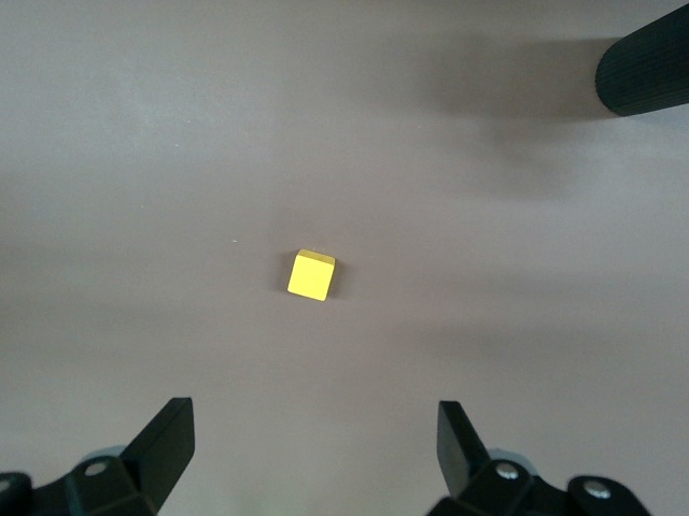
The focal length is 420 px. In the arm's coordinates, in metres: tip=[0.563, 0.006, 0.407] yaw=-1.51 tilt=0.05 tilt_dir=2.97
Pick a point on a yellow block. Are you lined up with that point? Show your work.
Yellow block: pixel (312, 273)
Where the gripper would land: (339, 253)
Gap right in the image ≈ -0.034 m
Gap up in the image ≈ -0.017 m
Image right, in the arm's axes = (cos(yaw), sin(yaw)) = (cos(-1.51), sin(-1.51)) = (0.061, -0.998)
Image up, in the arm's axes = (-sin(yaw), cos(yaw)) = (0.998, 0.061)
Move = gap right × image right + gap up × image up = -0.034 × (0.061, -0.998) + (-0.017) × (0.998, 0.061) = (-0.019, 0.033) m
New position = tip + move = (0.563, 0.006) + (-0.019, 0.033) = (0.544, 0.039) m
Length of the move = √((-0.019)² + 0.033²) = 0.038 m
Lined up (within 0.02 m)? 0.038 ≥ 0.02, so no
